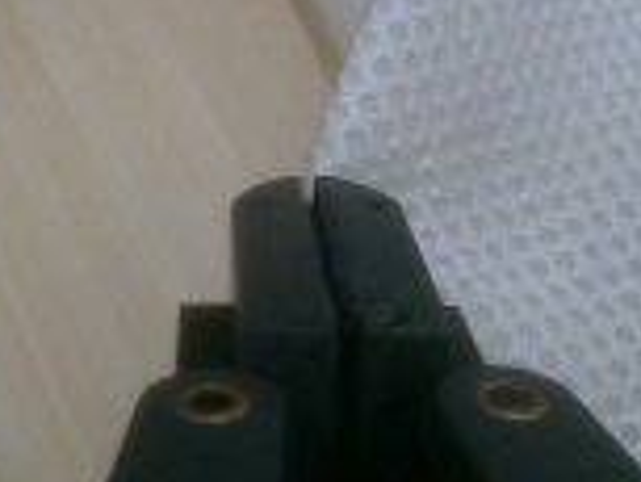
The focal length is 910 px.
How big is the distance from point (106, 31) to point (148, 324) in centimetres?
9.1

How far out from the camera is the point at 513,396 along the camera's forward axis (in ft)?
0.24

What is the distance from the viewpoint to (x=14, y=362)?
213mm

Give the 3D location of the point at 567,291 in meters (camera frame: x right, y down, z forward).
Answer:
(0.037, 0.008, 0.145)

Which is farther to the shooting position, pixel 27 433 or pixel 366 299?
pixel 27 433

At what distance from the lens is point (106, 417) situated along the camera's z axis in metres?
0.21

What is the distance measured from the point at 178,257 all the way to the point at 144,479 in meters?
0.17

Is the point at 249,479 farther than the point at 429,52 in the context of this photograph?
No

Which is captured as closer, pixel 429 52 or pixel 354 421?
pixel 354 421

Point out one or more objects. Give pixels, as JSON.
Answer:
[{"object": "mesh cloth", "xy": [597, 111]}]

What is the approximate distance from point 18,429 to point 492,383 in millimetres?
159

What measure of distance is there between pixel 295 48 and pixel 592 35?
12.1 centimetres

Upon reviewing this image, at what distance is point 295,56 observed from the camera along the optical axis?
265 mm

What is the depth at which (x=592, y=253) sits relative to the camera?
15.0 centimetres

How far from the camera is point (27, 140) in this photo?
0.785 feet

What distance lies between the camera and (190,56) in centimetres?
25.9

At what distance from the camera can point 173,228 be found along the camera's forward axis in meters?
0.23

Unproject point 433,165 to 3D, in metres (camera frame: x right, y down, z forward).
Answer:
(0.016, -0.011, 0.137)
